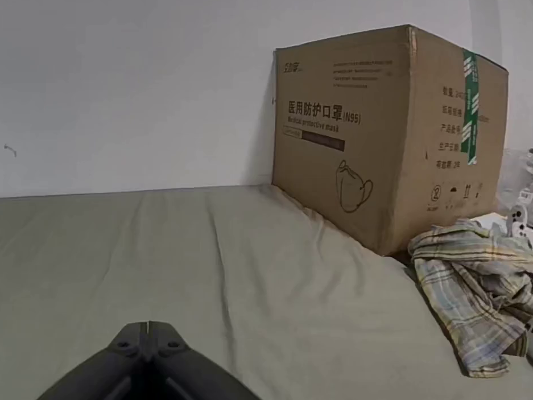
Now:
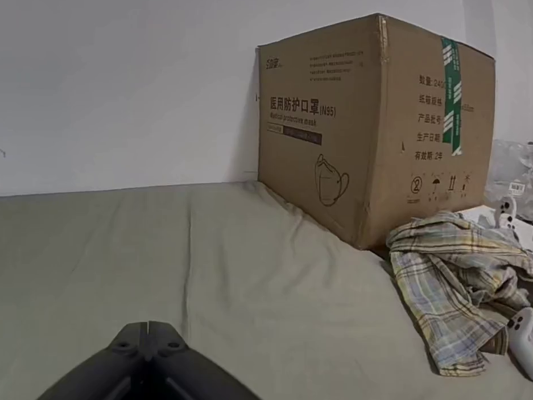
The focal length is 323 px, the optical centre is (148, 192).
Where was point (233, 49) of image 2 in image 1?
[251, 51]
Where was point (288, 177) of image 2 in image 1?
[306, 182]
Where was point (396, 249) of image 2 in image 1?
[420, 256]
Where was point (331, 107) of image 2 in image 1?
[355, 114]
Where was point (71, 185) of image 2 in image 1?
[85, 187]
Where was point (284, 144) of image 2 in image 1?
[303, 149]
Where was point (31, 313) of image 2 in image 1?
[65, 327]
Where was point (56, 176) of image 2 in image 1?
[69, 176]
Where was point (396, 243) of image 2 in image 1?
[419, 250]
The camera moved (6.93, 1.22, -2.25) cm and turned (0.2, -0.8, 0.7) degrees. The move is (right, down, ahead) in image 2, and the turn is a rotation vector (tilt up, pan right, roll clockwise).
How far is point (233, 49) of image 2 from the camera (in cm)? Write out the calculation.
Match in image 1: (251, 51)
Lens distortion: too large to triangulate
Depth ≈ 102.4 cm
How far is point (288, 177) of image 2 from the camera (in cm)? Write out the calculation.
Match in image 1: (306, 182)
Lens distortion: too large to triangulate
Depth ≈ 93.0 cm
